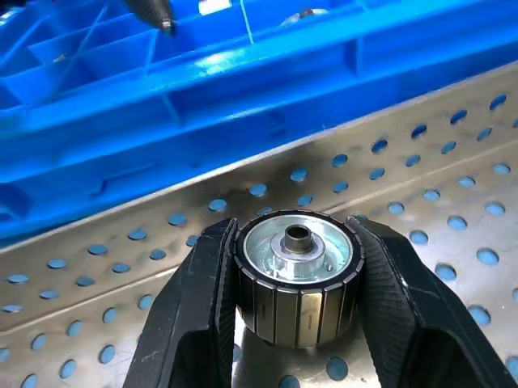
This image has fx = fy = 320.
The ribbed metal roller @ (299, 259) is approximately 2.9cm in width.
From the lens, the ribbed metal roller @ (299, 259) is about 7.9cm away.
